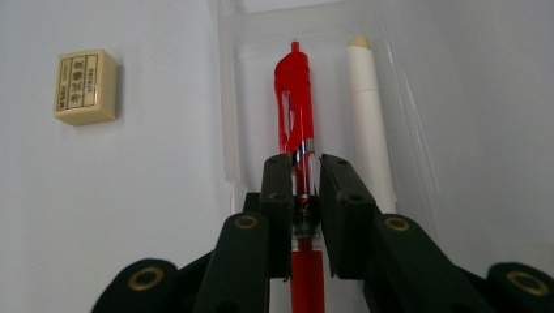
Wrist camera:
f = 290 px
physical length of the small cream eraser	1.3 inches.
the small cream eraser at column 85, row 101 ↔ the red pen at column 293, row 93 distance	3.8 inches.
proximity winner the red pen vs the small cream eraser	The red pen.
